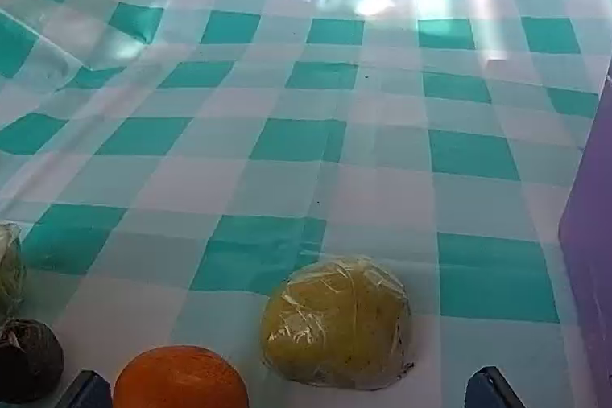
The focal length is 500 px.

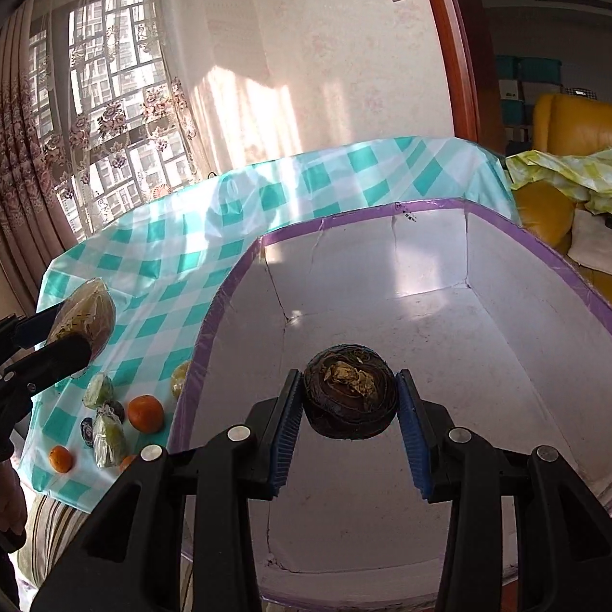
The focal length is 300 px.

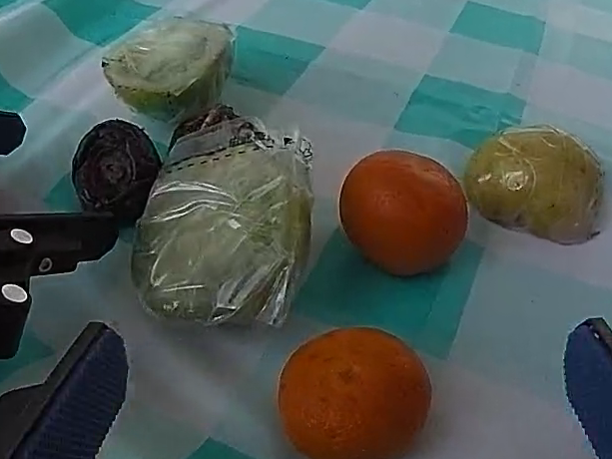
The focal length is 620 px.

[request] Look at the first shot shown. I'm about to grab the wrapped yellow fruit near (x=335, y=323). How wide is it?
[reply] 2.3 inches.
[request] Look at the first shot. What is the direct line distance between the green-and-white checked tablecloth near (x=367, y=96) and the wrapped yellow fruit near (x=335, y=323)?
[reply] 9.6 inches.
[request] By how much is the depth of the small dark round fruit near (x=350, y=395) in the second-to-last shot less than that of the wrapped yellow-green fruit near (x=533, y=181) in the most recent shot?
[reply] 5.0 inches.
